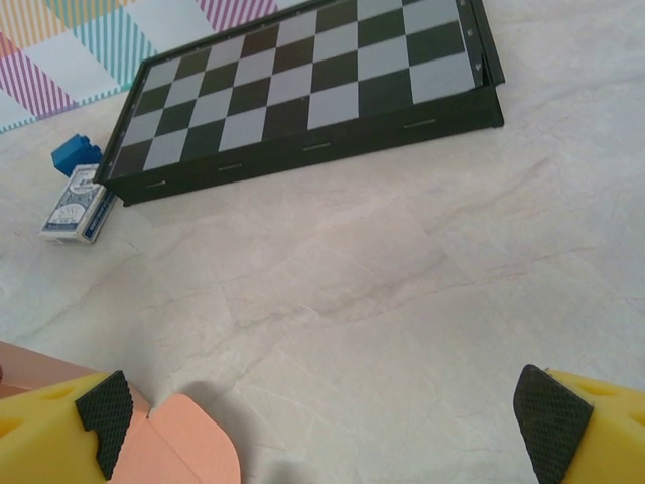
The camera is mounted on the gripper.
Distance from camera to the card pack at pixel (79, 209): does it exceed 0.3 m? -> yes
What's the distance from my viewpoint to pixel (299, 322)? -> 0.269 m
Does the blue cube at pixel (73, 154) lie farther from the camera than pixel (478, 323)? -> yes
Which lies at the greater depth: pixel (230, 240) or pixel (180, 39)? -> pixel (180, 39)
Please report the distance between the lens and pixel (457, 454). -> 0.201 m
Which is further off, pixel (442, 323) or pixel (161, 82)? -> pixel (161, 82)
